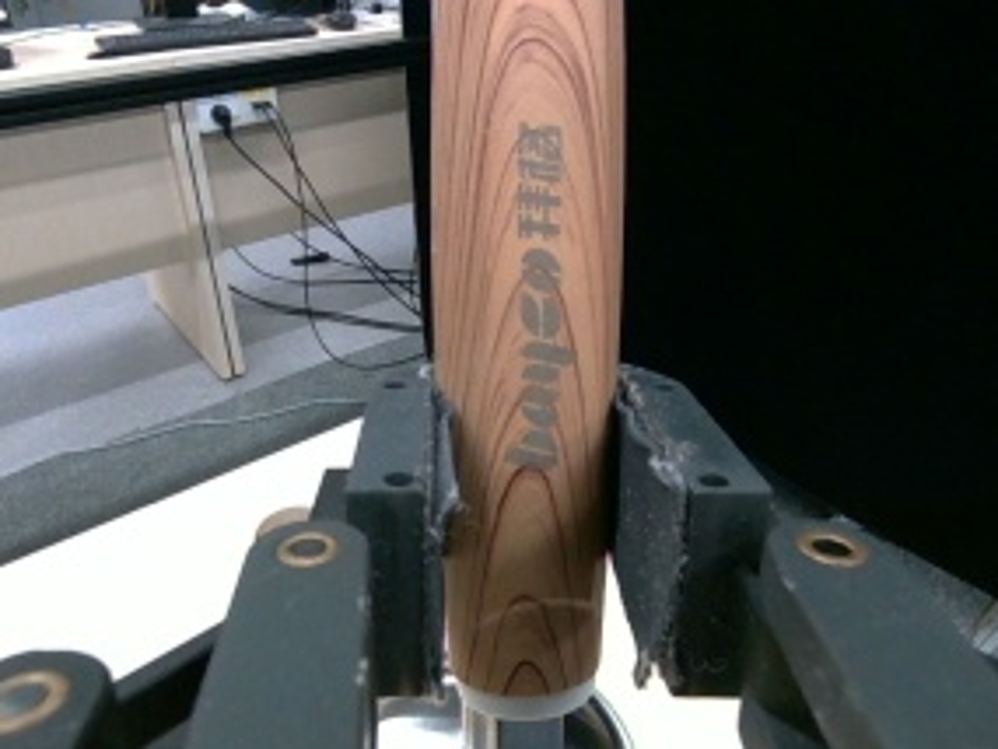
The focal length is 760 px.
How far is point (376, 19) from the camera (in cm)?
175.4
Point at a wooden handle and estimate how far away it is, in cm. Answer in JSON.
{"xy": [527, 36], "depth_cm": 9.0}
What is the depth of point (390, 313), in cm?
212.5
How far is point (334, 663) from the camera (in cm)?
6.0
